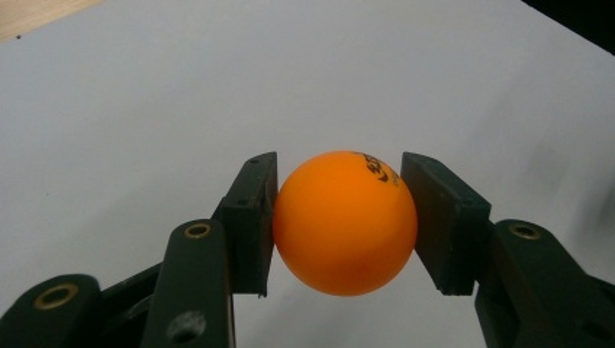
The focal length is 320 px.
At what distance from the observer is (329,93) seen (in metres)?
0.24

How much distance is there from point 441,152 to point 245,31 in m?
0.18

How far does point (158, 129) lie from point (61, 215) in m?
0.07

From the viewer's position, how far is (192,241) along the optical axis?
68 millimetres

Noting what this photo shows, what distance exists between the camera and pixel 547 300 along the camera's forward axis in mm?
52

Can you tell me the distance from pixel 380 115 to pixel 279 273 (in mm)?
139

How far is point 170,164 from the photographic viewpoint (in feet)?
0.64

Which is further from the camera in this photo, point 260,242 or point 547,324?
point 260,242

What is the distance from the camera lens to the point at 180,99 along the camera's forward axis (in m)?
0.22

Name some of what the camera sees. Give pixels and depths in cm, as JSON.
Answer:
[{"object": "orange ping-pong ball", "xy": [345, 221], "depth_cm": 7.4}]

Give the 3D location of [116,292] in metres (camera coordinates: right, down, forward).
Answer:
(-0.039, 0.024, 0.064)

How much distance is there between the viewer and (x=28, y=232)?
16.5cm

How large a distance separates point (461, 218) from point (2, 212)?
0.725 ft

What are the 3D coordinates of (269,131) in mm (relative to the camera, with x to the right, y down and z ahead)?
(-27, -30, 217)

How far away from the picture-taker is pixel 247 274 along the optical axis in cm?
7.9

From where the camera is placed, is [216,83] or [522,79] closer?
[216,83]

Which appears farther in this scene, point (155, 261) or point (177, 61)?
point (177, 61)

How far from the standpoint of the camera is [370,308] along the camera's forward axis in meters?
0.18
